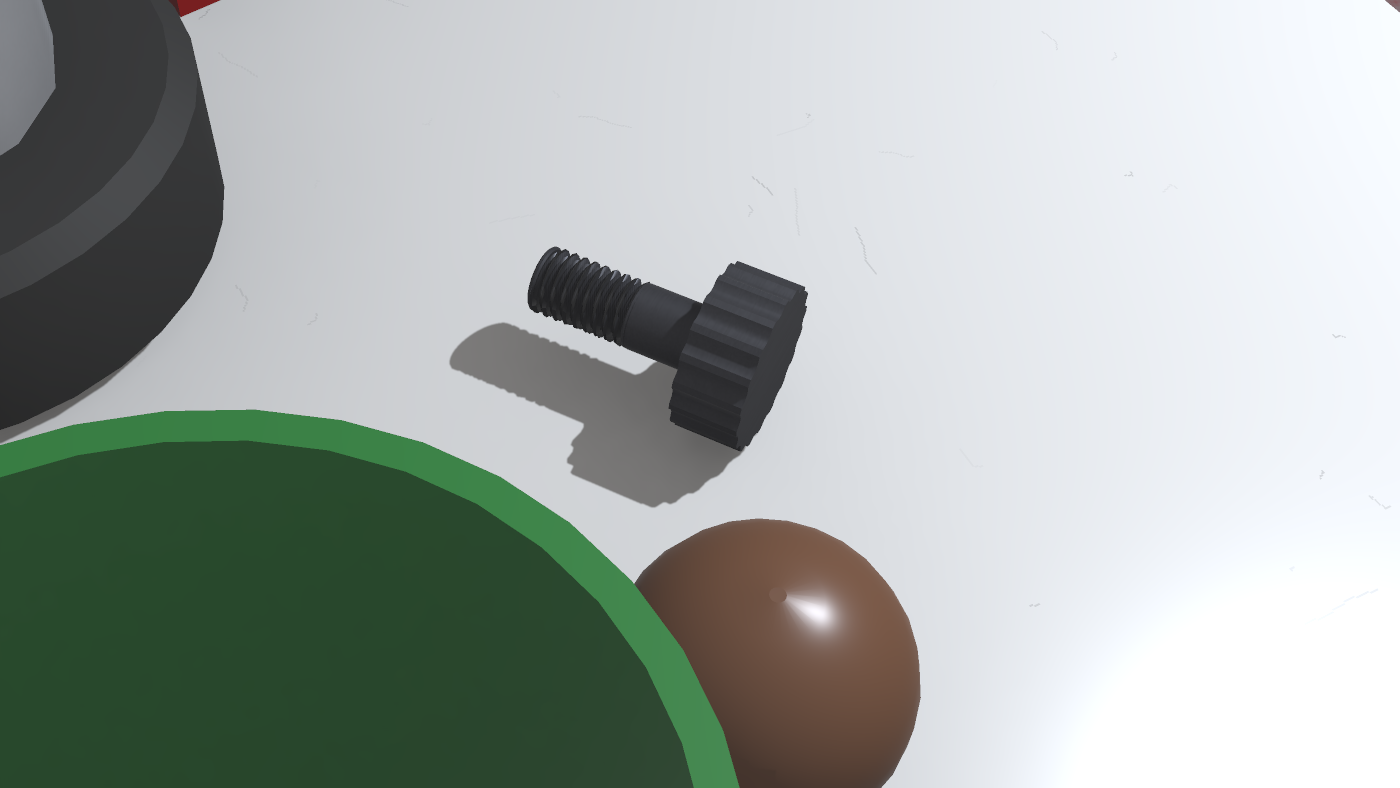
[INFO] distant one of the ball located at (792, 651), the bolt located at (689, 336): The bolt.
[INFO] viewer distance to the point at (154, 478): 12.2 centimeters.
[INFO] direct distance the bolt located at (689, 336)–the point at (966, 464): 5.5 centimeters.
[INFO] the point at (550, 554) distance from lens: 11.5 centimeters.
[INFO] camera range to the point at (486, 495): 11.8 centimeters.
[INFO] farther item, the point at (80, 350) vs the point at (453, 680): The point at (80, 350).
